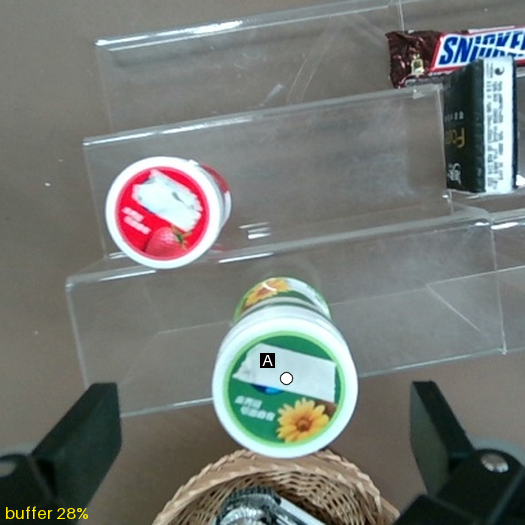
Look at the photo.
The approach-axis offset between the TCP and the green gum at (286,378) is 1 in.
